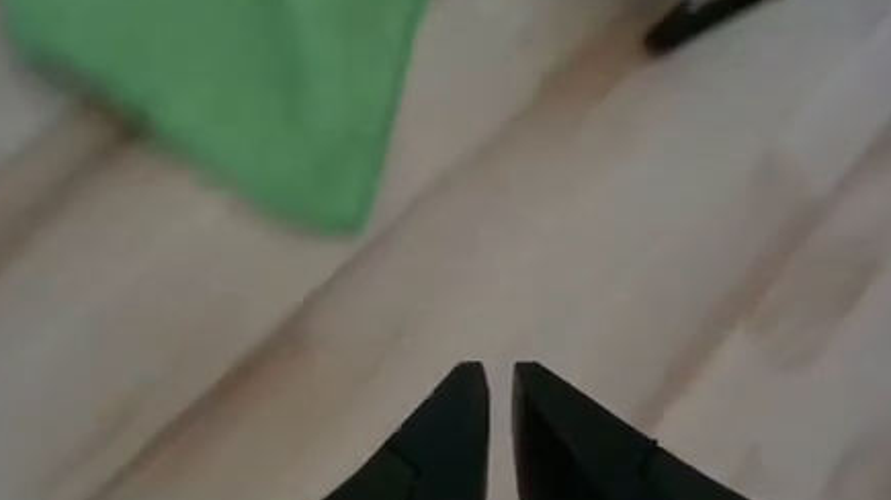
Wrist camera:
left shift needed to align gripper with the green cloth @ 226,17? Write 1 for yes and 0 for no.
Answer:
1
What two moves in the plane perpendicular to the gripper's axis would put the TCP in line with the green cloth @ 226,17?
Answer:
Left by 82mm, up by 63mm.
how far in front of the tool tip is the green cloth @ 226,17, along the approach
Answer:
141mm.
